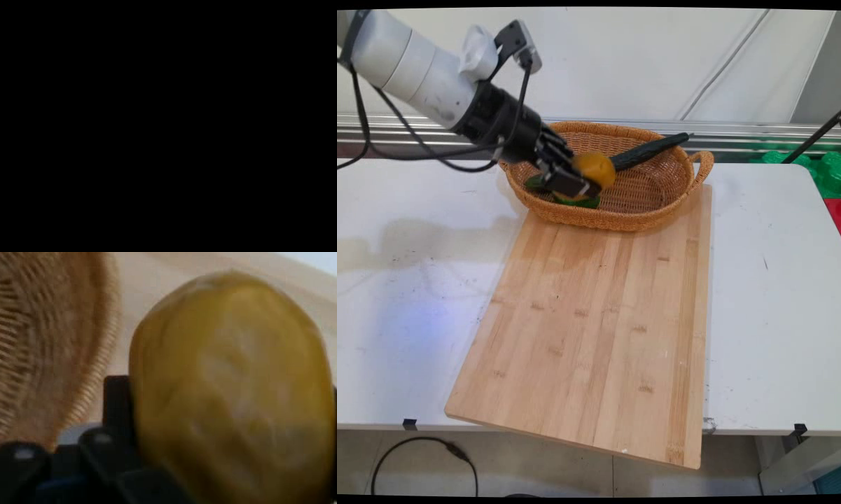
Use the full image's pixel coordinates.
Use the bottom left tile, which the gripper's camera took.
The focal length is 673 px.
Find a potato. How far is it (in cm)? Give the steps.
Pixel: (236, 392)
Edge pixels: (132, 398), (332, 388)
Size in pixels = sqrt((332 - 132)^2 + (398 - 388)^2) = 200 px
Physical size ≈ 4.5 cm
Distance = focal length * physical size / size in pixels = 673 * 4.5 / 200 = 15.1 cm
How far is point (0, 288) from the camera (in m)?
0.432
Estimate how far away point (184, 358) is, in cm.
15.0
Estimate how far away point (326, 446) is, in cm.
14.5
